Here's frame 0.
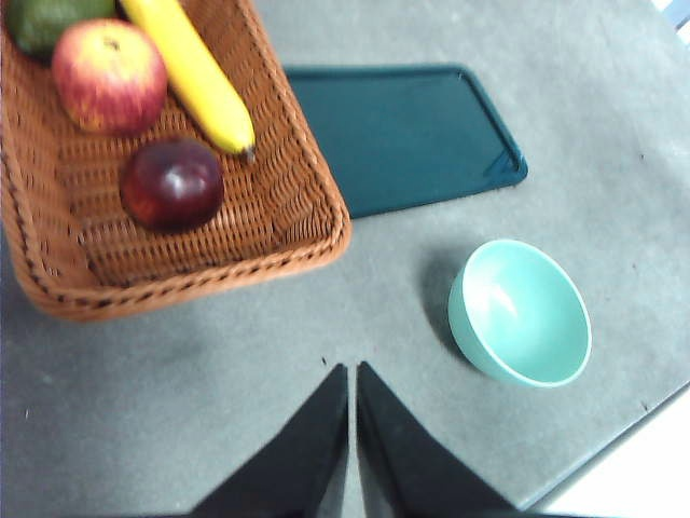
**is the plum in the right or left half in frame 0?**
left

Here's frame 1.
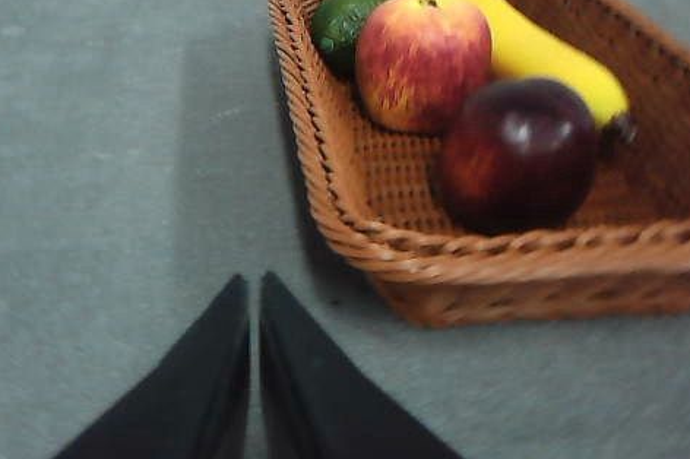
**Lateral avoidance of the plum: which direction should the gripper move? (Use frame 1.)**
left

